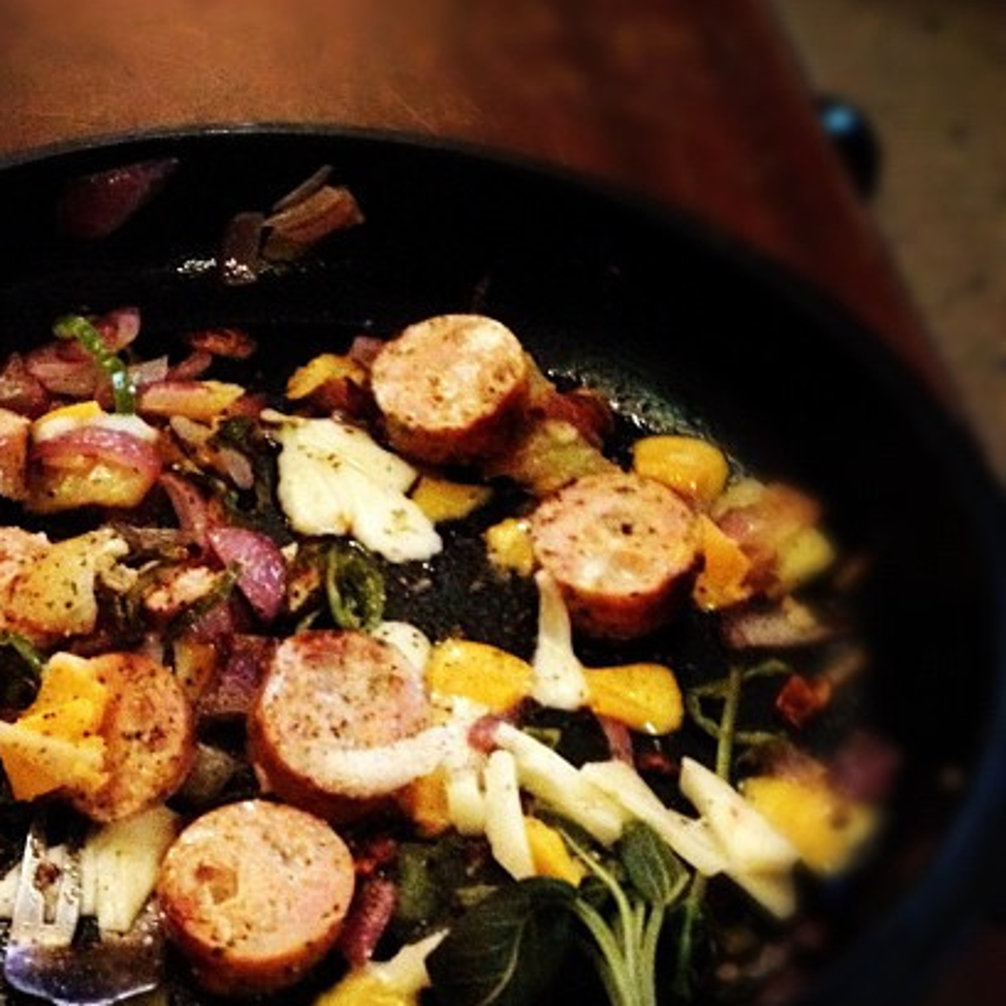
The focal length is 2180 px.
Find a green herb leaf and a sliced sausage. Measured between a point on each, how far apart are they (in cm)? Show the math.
Green herb leaf: at (505, 965), depth ≈ 35.9 cm
Sliced sausage: at (254, 896), depth ≈ 37.4 cm
Offset across the image ≈ 4.2 cm
Depth offset = 37.4 − 35.9 = 1.5 cm
Total distance = √(offset across the image² + depth offset²) = √(4.2² + 1.5²) = 4.5 cm
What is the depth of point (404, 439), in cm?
44.7
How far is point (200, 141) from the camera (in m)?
0.454
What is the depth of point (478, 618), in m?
0.430
